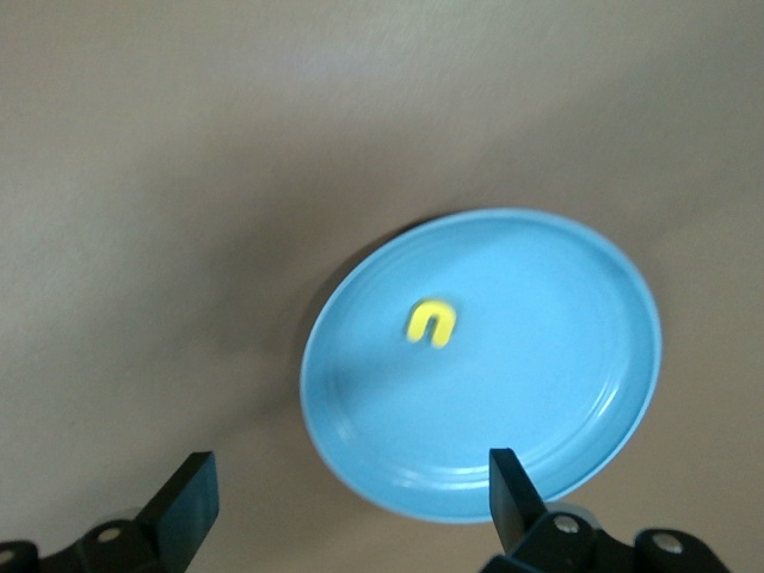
Could you estimate how far the sky blue plate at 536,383 is from the fingertips of the gripper? Round it. Say it as you would aloud. Answer: Fifteen centimetres
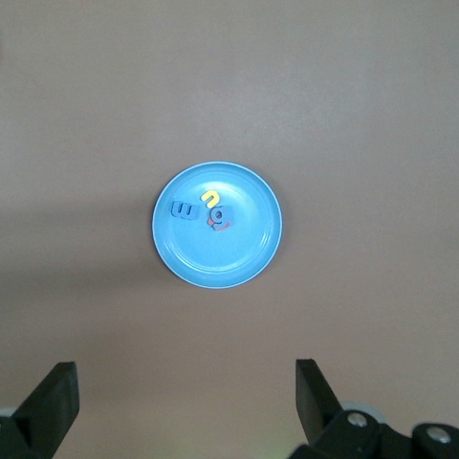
Could you estimate how far the sky blue plate at 234,263 is from the fingertips of the gripper? Round it. Say it as you would aloud. Answer: Forty-four centimetres
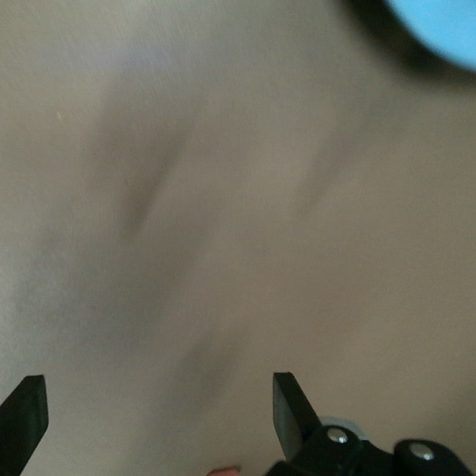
Could you estimate how far the sky blue plate at 451,25 is from the fingertips of the gripper? Round it. Say it as you would aloud. Answer: Twenty-two centimetres
